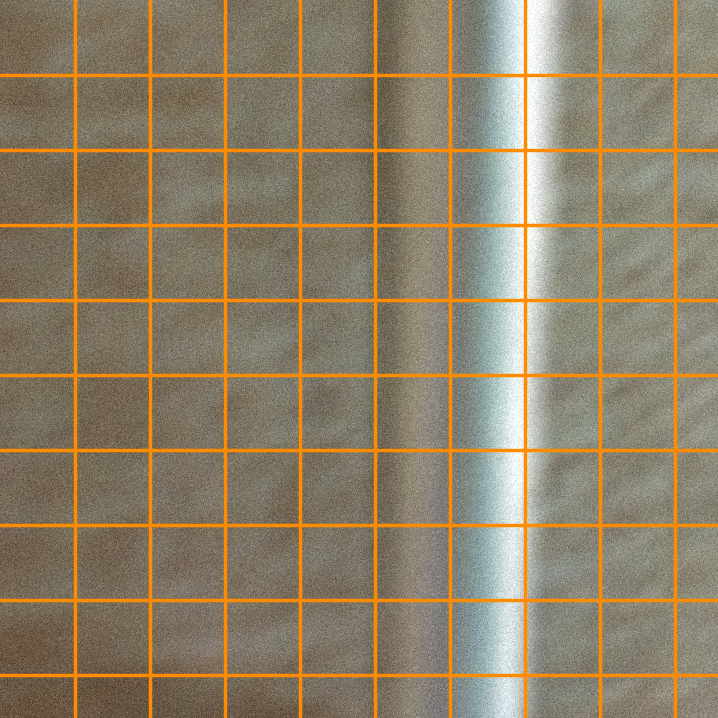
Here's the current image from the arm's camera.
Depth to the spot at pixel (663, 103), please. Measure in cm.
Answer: Around 20.9 cm
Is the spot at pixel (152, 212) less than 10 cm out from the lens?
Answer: No
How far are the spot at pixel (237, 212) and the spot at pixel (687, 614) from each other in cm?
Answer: Around 9.3 cm
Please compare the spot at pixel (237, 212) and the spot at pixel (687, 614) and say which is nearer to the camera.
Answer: The spot at pixel (237, 212)
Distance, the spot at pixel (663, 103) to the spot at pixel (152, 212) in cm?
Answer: Around 7.3 cm
